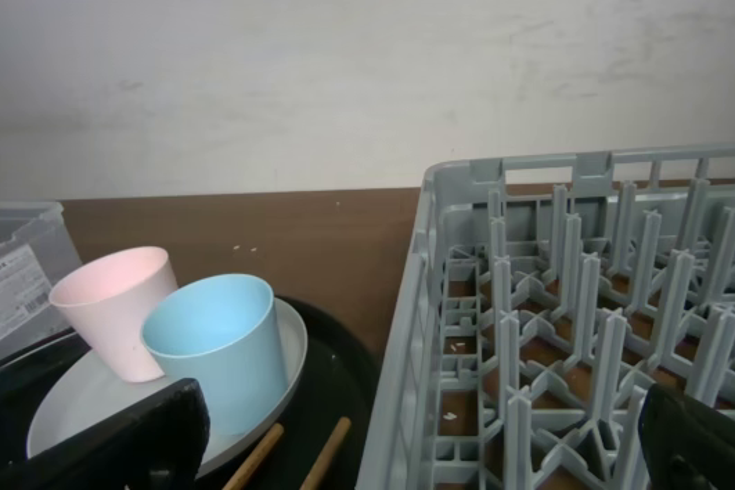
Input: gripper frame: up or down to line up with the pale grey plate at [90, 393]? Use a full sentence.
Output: In the gripper's frame, the vertical direction toward the pale grey plate at [90, 393] is down.
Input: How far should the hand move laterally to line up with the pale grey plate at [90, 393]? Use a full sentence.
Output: Measured sideways from the fingers, the position of the pale grey plate is 24.9 cm left.
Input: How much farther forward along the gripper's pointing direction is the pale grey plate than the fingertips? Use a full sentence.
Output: The pale grey plate lies ahead of the gripper tips, along the gripper axis, by 18.5 cm.
